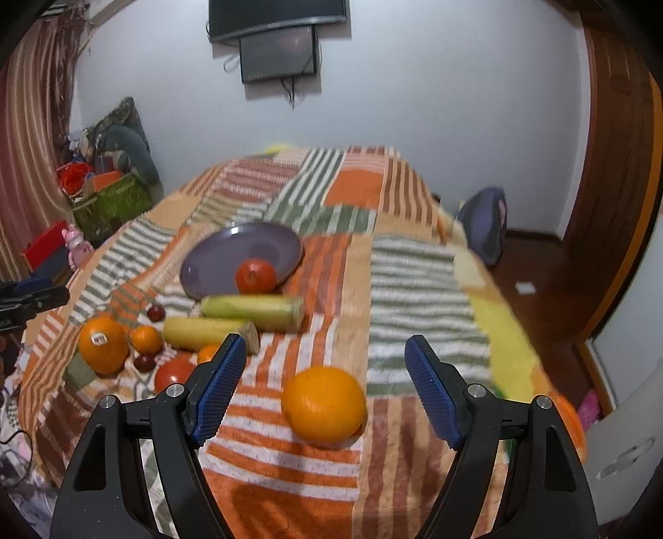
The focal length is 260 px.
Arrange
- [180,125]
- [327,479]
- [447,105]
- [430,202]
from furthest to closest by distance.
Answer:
[180,125] > [447,105] > [430,202] > [327,479]

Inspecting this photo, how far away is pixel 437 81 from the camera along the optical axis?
96.4 centimetres

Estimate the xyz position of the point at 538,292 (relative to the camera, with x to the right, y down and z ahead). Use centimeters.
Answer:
(119.6, 10.0, 105.1)

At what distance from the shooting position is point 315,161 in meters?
0.645

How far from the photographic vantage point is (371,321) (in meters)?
0.260

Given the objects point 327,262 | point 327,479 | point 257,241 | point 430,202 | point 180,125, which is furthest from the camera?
point 180,125

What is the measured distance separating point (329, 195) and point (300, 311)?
0.345 meters

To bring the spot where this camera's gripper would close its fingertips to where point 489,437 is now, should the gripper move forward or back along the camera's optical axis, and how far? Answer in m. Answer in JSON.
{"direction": "back", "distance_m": 0.083}

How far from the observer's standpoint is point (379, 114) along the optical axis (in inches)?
44.49

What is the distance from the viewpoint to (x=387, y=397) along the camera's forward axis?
19.3 centimetres

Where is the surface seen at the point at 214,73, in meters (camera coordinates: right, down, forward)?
(-0.606, -1.117, 0.994)

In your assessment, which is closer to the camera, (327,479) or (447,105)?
(327,479)

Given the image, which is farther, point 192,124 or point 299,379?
point 192,124

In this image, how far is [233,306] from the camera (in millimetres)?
254

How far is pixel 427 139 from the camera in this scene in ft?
3.884

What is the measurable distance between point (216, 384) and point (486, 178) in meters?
1.700

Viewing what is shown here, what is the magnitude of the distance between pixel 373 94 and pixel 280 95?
485 mm

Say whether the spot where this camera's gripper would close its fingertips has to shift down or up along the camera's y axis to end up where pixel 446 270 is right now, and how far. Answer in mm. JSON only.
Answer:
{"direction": "up", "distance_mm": 44}

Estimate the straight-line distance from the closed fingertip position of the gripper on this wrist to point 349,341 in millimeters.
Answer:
107

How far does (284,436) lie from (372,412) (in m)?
0.073

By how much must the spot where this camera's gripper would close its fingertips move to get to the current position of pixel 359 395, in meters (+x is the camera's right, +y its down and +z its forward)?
(0.025, 0.051, 0.041)

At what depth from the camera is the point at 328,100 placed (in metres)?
1.106

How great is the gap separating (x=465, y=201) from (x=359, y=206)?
4.074 feet

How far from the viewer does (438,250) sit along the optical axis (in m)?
0.348

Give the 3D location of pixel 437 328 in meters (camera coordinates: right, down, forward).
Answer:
(0.119, 0.056, 0.245)

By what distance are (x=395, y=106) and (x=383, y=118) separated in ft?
0.316

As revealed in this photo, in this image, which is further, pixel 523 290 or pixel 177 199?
pixel 523 290
